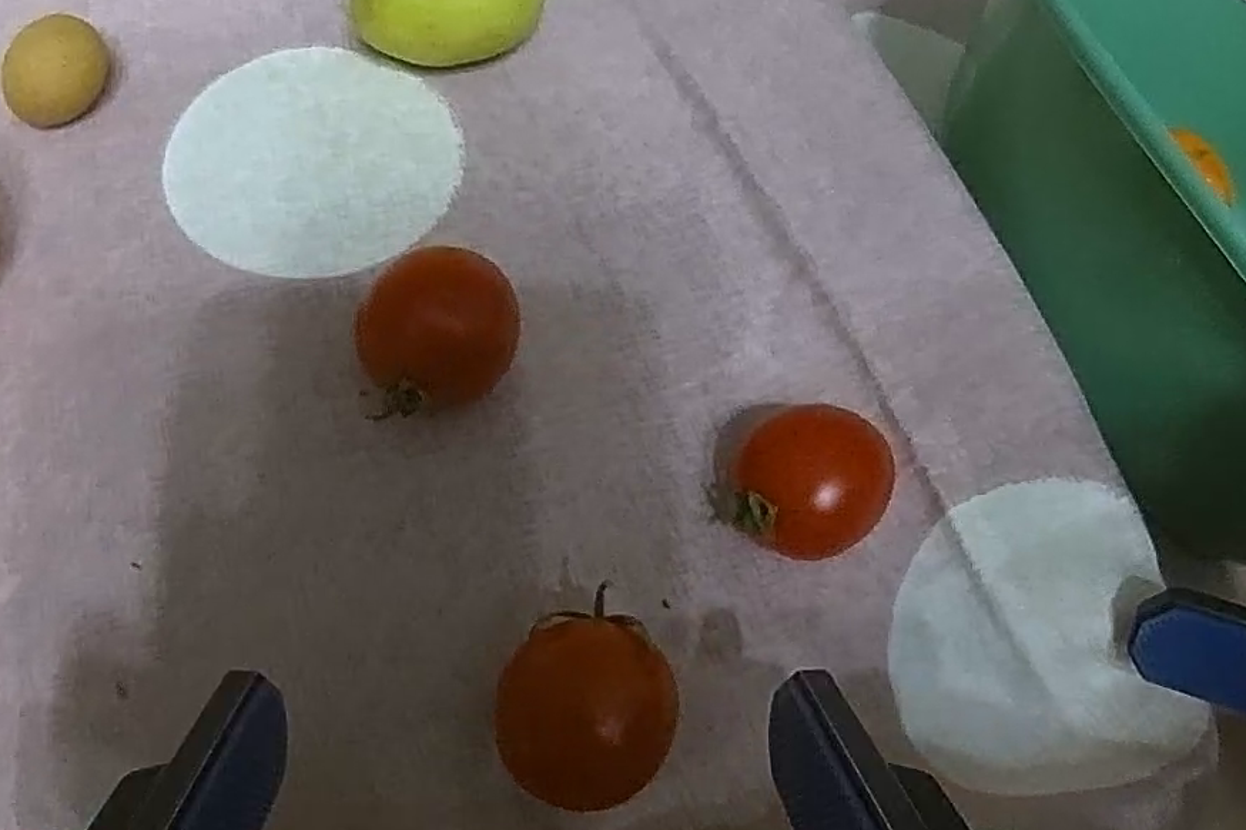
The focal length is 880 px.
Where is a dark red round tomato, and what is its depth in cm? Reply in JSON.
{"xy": [813, 474], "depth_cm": 14.4}
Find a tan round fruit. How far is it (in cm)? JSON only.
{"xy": [60, 62], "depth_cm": 16.2}
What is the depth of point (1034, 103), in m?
0.155
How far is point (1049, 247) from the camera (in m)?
0.161
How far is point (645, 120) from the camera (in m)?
0.196
